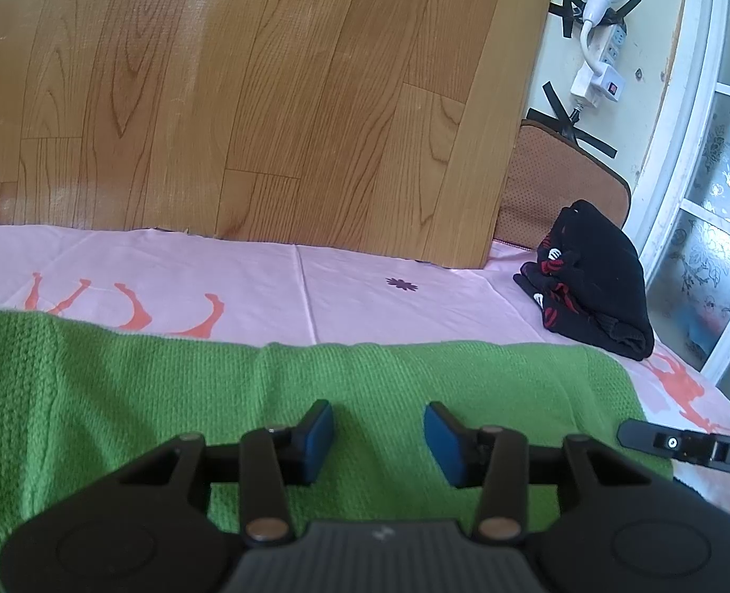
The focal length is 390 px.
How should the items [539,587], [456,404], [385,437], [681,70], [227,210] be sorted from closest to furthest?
[539,587] < [385,437] < [456,404] < [227,210] < [681,70]

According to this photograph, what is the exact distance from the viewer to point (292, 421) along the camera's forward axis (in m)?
0.153

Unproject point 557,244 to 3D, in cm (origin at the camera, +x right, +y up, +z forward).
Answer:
(24.8, 7.1, 47.5)

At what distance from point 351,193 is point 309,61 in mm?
169

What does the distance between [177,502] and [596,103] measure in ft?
2.224

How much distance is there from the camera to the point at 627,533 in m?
0.047

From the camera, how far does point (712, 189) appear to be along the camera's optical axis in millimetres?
538

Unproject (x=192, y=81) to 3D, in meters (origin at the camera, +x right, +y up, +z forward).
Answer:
(-0.184, 0.229, 0.350)

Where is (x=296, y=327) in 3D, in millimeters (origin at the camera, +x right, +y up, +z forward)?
(-50, -23, 294)

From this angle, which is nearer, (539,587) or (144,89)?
(539,587)

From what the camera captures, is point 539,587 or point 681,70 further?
point 681,70

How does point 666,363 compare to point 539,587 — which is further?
point 666,363

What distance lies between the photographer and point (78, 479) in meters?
0.089

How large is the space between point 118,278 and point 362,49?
13.55 inches

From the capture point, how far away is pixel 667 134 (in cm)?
57.2

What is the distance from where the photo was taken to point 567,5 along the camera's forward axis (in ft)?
1.350

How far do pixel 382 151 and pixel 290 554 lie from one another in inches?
18.25

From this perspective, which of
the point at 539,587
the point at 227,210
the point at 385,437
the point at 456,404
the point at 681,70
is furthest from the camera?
the point at 681,70

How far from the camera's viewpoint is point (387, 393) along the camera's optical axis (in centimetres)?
17.7

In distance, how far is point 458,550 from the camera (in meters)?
0.051

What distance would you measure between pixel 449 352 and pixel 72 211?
42.5 centimetres

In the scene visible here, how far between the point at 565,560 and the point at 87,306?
29.5 centimetres

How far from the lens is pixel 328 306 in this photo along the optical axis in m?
0.341
